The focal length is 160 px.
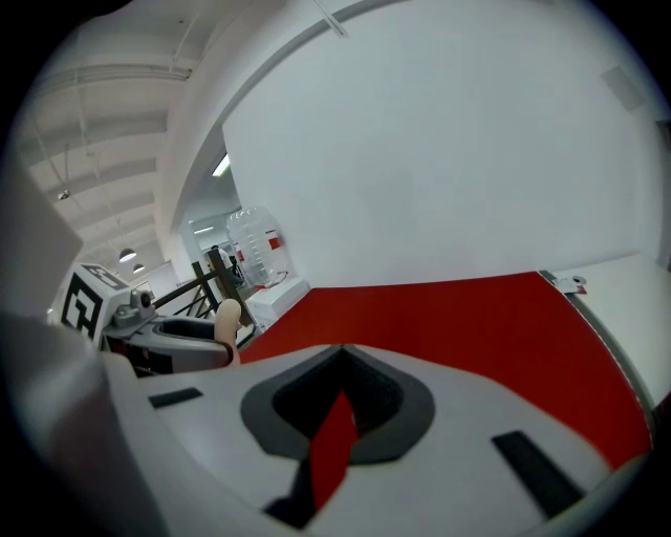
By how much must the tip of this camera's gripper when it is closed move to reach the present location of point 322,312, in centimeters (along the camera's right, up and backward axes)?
(-6.3, -14.8, -58.0)

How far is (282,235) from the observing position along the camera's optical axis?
35.27 inches

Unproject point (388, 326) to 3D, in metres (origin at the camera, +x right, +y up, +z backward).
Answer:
(0.162, -0.194, -0.482)

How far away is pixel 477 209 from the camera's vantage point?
0.45 metres

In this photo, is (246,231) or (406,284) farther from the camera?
(246,231)

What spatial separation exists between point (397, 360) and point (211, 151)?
77.01 inches

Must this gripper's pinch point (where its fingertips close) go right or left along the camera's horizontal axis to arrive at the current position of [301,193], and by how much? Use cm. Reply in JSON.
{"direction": "left", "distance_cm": 17.6}

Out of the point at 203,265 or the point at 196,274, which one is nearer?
the point at 196,274

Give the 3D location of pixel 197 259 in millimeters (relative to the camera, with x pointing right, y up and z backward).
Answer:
(-3447, 175, -3138)

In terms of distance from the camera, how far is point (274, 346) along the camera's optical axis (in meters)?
0.55

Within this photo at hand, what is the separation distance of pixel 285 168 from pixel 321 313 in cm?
73.9

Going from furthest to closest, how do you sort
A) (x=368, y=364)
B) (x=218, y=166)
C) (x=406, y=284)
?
1. (x=218, y=166)
2. (x=406, y=284)
3. (x=368, y=364)

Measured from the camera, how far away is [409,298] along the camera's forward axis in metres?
0.58

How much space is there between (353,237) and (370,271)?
0.574ft

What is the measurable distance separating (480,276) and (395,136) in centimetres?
63.8

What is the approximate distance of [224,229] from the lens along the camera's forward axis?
3928 millimetres

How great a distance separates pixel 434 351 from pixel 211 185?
5307mm

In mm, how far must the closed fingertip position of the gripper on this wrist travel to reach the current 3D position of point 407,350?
370

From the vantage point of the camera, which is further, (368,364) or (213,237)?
(213,237)

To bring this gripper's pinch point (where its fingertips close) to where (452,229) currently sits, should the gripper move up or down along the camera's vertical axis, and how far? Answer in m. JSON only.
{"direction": "up", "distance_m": 0.195}

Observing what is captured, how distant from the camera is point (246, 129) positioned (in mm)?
721

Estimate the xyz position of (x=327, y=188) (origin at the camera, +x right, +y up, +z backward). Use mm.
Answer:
(-48, 354, -670)

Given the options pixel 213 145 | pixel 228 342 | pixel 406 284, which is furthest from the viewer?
pixel 213 145

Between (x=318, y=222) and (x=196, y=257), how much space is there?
4.12 metres

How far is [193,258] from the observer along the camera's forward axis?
3058 millimetres

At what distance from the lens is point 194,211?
10.653 ft

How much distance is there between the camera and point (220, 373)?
0.160 feet
